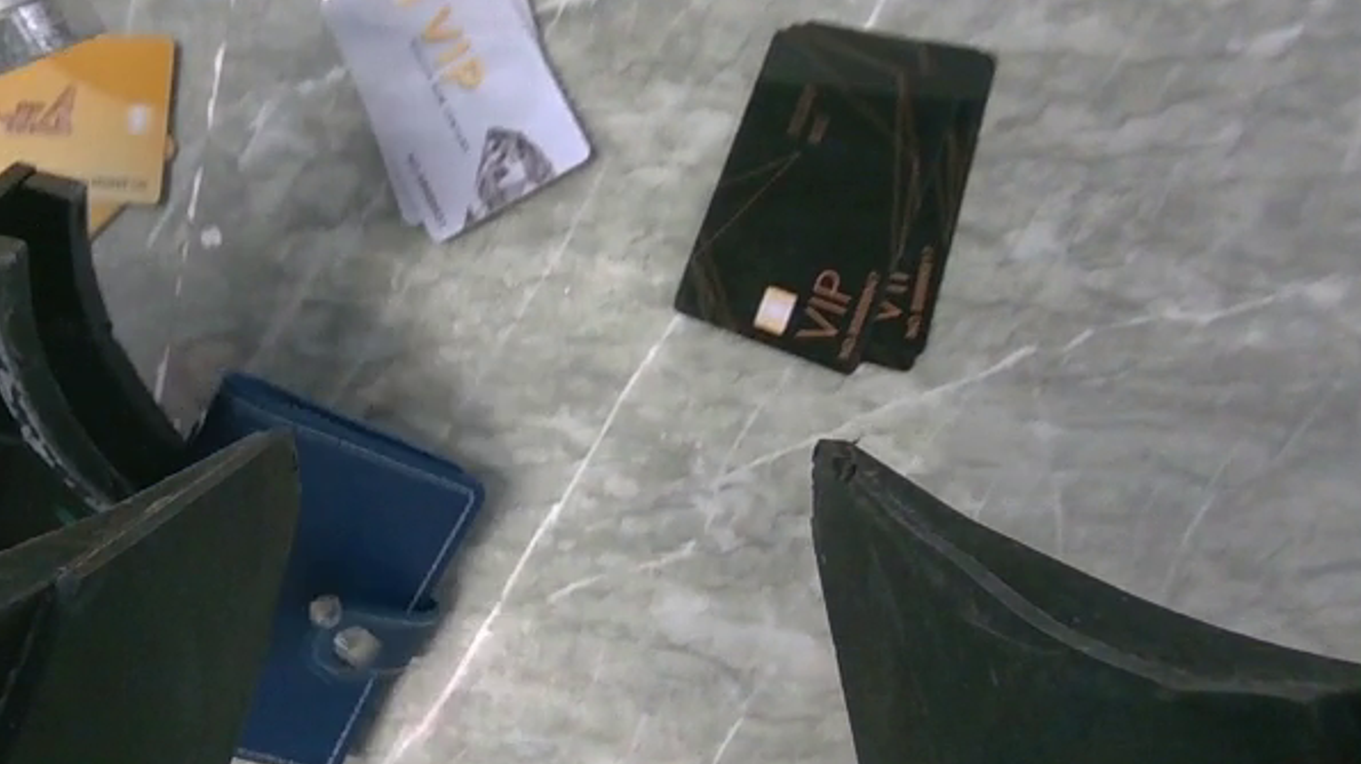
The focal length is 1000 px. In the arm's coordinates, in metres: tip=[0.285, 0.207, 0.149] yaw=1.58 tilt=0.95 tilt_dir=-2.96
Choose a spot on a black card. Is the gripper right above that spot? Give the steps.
Black card: pixel (813, 273)
Spot straight below the gripper: (680, 424)
Offset right in the image ≈ 0.037 m
Offset up in the image ≈ 0.043 m
Image right, in the arm's axes = (cos(yaw), sin(yaw)) = (cos(1.58), sin(1.58)) = (-0.009, 1.000)
Image up, in the arm's axes = (-sin(yaw), cos(yaw)) = (-1.000, -0.009)
Move = offset right * image right + offset up * image up = 0.037 * (-0.009, 1.000) + 0.043 * (-1.000, -0.009) = (-0.043, 0.037) m
New position = tip + move = (0.285, 0.207) + (-0.043, 0.037) = (0.242, 0.244) m
Length of the move = sqrt((-0.043)^2 + 0.037^2) = 0.057 m
Lined up (within 0.02 m)? 0.057 >= 0.02, so no
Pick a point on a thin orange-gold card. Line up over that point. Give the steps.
Thin orange-gold card: pixel (72, 117)
Spot straight below the gripper: (680, 424)
Offset right in the image ≈ -0.199 m
Offset up in the image ≈ 0.099 m
Image right, in the arm's axes = (cos(yaw), sin(yaw)) = (cos(1.58), sin(1.58)) = (-0.009, 1.000)
Image up, in the arm's axes = (-sin(yaw), cos(yaw)) = (-1.000, -0.009)
Move = offset right * image right + offset up * image up = -0.199 * (-0.009, 1.000) + 0.099 * (-1.000, -0.009) = (-0.097, -0.200) m
New position = tip + move = (0.285, 0.207) + (-0.097, -0.200) = (0.188, 0.007) m
Length of the move = sqrt((-0.097)^2 + (-0.200)^2) = 0.222 m
Lined up to begin with (within 0.02 m)? 0.222 >= 0.02, so no
